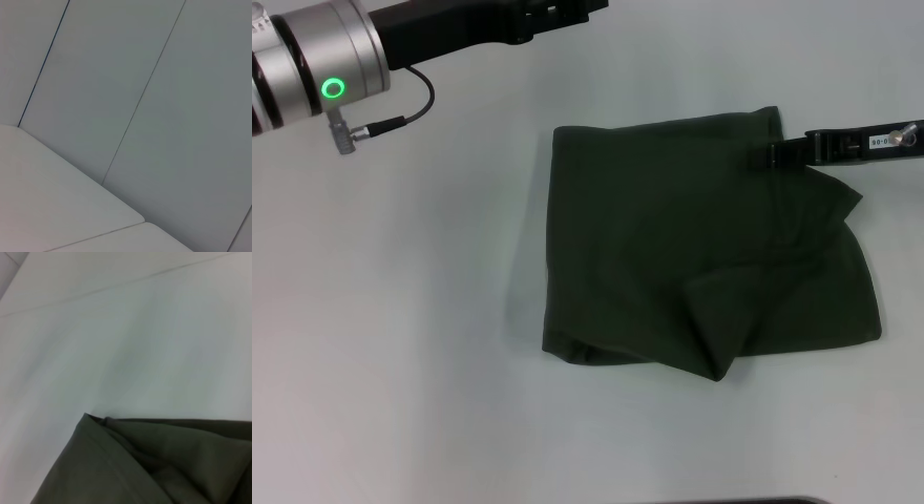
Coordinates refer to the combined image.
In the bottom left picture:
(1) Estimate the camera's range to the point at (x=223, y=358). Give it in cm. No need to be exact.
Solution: 31 centimeters
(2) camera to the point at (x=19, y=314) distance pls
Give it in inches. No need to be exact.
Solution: 29 inches
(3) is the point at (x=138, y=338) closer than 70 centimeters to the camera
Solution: Yes
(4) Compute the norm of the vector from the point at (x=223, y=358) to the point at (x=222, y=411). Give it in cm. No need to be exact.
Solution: 6 centimeters
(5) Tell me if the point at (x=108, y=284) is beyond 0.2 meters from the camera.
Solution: Yes
